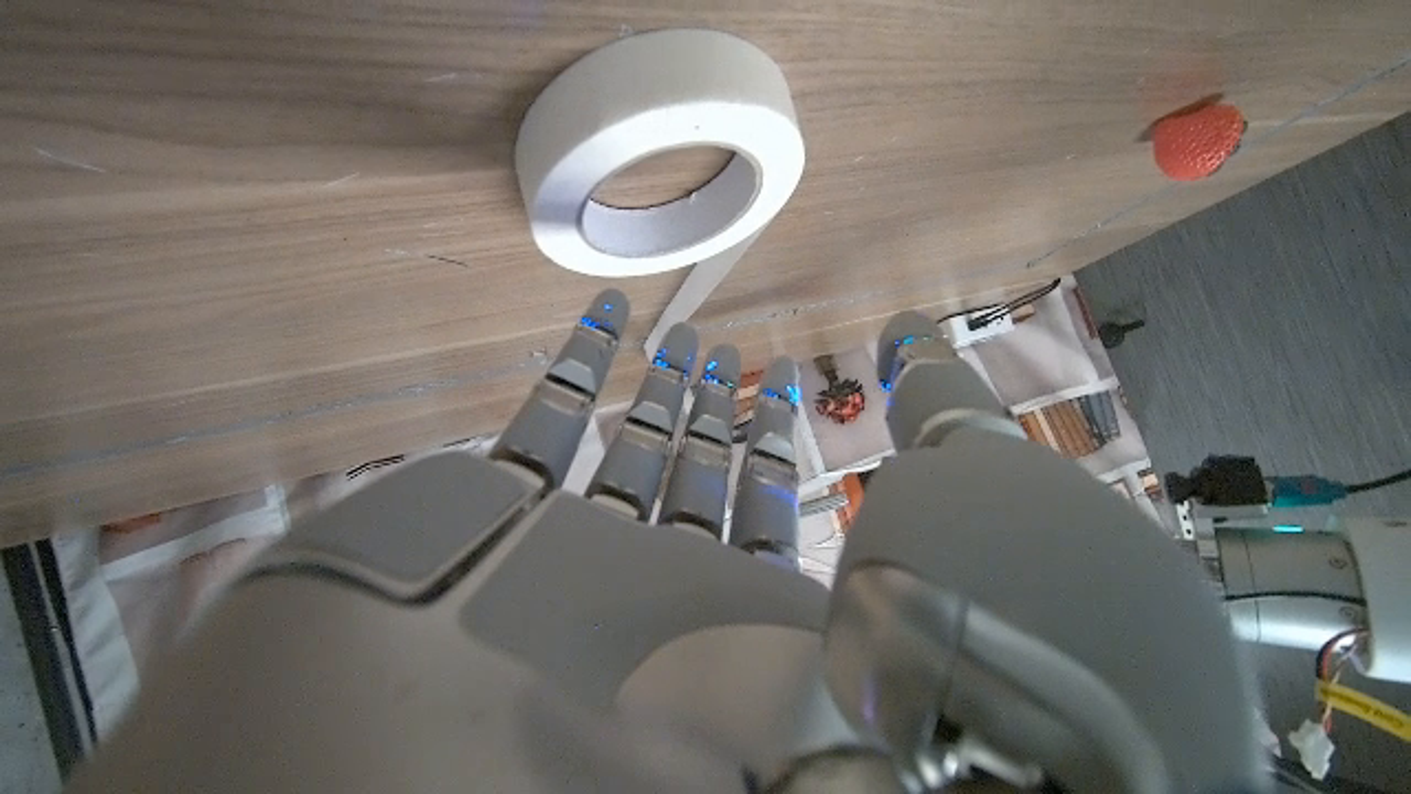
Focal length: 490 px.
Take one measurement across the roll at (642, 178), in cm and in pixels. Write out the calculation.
Actual size: about 11.5 cm
Endpoints: (559, 264), (764, 54)
Size in the image = sqrt((764 - 559)^2 + (264 - 54)^2) = 293 px
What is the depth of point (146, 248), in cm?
17.8
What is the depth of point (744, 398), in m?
0.770
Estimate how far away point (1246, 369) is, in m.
1.514
